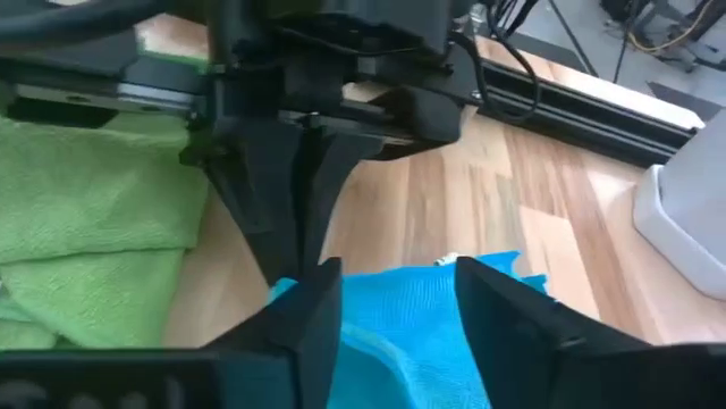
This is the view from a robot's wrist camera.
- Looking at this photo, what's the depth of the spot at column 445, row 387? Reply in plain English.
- As far as I can tell, the spot at column 445, row 387 is 17.0 cm from the camera.
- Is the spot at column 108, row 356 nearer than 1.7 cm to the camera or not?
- no
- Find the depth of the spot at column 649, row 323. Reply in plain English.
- The spot at column 649, row 323 has a depth from the camera of 23.7 cm.
